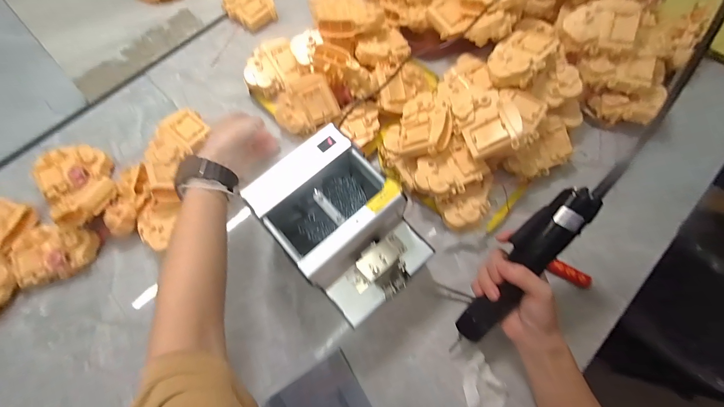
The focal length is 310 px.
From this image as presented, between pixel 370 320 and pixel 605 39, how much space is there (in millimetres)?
510

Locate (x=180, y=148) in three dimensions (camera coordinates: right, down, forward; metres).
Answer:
(-0.273, -0.083, 0.461)

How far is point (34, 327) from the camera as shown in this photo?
0.413 metres

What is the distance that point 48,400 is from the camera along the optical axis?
0.383 m

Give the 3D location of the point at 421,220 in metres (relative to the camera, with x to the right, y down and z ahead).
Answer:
(0.086, 0.025, 0.449)

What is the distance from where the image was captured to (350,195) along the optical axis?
381mm

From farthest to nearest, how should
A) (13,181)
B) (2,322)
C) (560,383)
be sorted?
(13,181) > (2,322) > (560,383)

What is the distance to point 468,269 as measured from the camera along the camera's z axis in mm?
421

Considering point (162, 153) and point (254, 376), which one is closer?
point (254, 376)

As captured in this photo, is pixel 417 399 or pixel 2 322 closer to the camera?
pixel 417 399

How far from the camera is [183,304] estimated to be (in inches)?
9.81

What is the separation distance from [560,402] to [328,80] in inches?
18.56

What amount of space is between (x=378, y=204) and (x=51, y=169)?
49.6 centimetres

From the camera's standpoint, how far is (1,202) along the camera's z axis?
1.448ft

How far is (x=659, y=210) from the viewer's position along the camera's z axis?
43.2cm

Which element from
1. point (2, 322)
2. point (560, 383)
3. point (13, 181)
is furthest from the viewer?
point (13, 181)

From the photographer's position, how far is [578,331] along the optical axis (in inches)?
15.58

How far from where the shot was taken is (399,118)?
17.97 inches

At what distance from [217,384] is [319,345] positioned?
187 mm

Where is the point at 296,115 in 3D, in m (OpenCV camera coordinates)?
(-0.098, -0.133, 0.462)

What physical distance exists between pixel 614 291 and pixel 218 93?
2.215ft

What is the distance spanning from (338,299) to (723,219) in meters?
0.992

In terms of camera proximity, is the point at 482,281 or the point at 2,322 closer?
the point at 482,281
